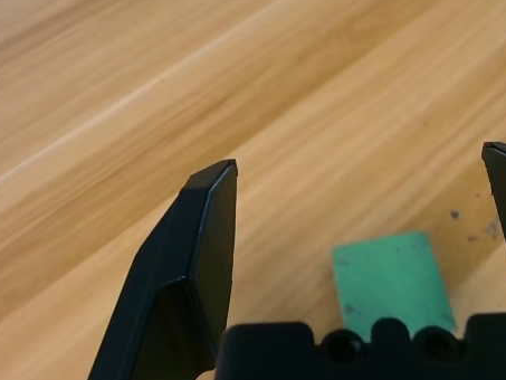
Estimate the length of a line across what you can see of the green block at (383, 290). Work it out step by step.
Real span ≈ 4.0 cm
Edge pixels: (339, 299), (443, 280)
Span in pixels = sqrt((443 - 339)^2 + (299 - 280)^2) = 106 px
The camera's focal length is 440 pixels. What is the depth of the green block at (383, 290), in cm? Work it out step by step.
Distance = focal length * real span / span in pixels = 440 * 4.0 / 106 = 16.6 cm
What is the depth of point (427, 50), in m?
0.290
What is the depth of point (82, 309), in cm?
21.2
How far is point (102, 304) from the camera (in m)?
0.212
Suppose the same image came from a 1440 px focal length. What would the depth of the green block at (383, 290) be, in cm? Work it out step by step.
Distance = focal length * real span / span in pixels = 1440 * 4.0 / 106 = 54.3 cm
